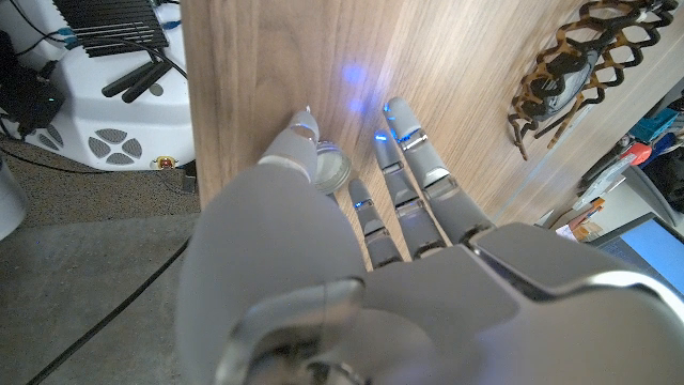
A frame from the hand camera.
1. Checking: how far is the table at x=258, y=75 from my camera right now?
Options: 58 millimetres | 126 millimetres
126 millimetres
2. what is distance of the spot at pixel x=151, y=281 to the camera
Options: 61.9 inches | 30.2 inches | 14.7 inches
14.7 inches
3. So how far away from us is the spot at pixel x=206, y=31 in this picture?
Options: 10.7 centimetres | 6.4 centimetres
10.7 centimetres
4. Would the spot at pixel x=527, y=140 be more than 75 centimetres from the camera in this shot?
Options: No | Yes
No
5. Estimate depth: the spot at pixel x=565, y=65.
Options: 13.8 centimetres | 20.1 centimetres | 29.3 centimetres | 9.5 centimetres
20.1 centimetres
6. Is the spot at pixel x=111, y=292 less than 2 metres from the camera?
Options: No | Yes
Yes
